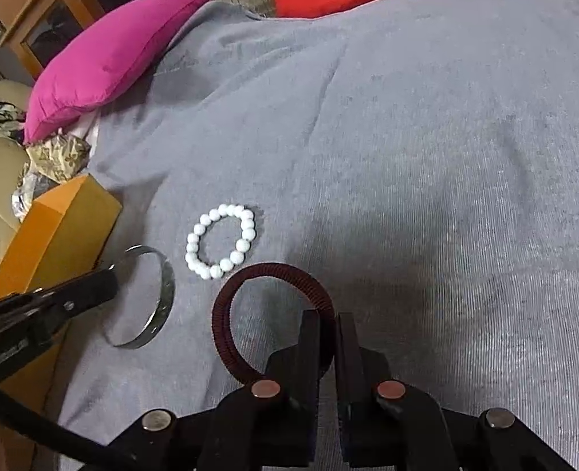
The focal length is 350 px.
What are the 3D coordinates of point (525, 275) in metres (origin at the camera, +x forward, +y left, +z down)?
(0.148, -0.118, 0.021)

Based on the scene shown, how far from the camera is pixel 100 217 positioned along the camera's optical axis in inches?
14.01

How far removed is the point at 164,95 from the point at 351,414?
23.47 inches

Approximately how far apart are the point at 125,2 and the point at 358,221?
1073 mm

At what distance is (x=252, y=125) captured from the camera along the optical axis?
35.7 cm

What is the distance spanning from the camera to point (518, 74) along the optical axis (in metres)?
0.232

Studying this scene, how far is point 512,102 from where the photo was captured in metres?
0.216

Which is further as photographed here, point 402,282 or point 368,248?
point 368,248

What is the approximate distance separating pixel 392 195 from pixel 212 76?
16.64 inches

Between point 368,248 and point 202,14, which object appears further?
point 202,14

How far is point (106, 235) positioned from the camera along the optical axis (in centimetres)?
36.2

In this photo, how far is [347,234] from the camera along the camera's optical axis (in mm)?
212

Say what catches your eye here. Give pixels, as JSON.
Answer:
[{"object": "dark red ring bangle", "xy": [259, 277]}]

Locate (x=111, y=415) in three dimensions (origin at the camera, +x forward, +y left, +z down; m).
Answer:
(0.214, 0.135, 0.133)

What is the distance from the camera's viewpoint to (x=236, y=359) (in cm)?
13.2

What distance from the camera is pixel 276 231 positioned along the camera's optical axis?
0.242 m

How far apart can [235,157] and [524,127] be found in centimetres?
25.2
